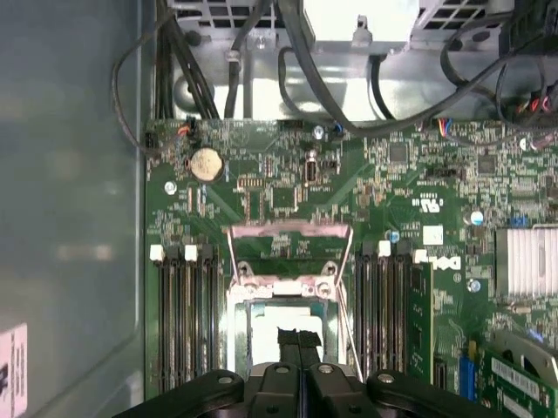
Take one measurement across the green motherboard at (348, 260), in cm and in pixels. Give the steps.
Real size ~ 22.3 cm
Opposite edges: (147, 259), (496, 261)
Size in pixels = sqrt((496 - 147)**2 + (261 - 259)**2) = 349 px
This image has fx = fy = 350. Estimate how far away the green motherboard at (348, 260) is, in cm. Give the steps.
Depth = focal length * real size / size in pixels = 350 * 22.3 / 349 = 22.4 cm
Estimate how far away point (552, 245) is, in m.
0.216
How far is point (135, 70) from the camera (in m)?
0.212
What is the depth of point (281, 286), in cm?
21.7
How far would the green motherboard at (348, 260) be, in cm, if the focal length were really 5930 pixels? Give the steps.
Depth = focal length * real size / size in pixels = 5930 * 22.3 / 349 = 378.9 cm
